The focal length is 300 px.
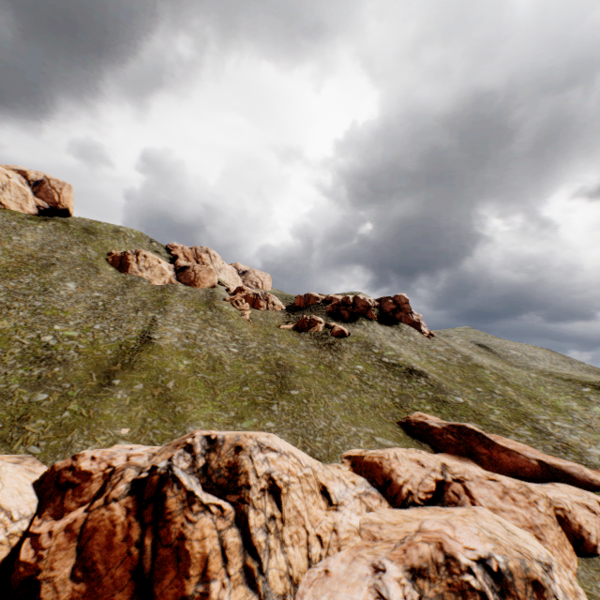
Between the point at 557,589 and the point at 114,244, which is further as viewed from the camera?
the point at 114,244

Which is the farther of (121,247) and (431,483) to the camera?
(121,247)

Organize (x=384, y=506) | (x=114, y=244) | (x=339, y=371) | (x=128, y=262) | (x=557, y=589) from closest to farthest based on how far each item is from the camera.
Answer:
(x=557, y=589) → (x=384, y=506) → (x=339, y=371) → (x=128, y=262) → (x=114, y=244)

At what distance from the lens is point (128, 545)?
15344mm

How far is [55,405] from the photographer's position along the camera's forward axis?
2947 centimetres

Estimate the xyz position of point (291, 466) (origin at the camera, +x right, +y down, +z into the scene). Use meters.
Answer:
(-0.62, 11.52, 20.77)

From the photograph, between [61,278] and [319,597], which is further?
[61,278]

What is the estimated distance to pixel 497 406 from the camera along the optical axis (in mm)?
41438

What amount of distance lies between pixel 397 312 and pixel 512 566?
58.1m

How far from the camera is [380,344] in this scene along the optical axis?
2238 inches

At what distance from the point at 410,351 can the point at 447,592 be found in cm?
4622

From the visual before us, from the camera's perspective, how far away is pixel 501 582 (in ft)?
47.9

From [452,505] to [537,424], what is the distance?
2296cm

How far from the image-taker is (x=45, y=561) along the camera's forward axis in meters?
14.9

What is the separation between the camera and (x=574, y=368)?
72062 millimetres

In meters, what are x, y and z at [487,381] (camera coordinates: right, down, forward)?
(31.05, 13.40, 49.56)

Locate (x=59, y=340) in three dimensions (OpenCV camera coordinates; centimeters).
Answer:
(-3221, 546, 4019)

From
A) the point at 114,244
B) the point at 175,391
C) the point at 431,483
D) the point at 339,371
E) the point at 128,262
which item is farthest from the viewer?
the point at 114,244

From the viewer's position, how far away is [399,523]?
20.2 metres

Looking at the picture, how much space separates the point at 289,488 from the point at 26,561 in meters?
13.7

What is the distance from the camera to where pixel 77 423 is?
27.7 metres

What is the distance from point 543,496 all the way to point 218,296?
6015 centimetres

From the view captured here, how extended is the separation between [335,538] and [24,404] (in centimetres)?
3111
